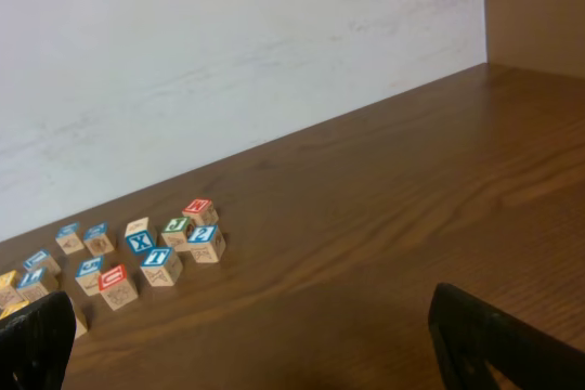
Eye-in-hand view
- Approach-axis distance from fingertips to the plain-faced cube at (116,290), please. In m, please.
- 0.217 m
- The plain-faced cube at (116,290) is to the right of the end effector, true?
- no
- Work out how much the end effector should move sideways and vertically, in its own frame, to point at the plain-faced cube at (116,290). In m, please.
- left: 0.135 m; down: 0.173 m
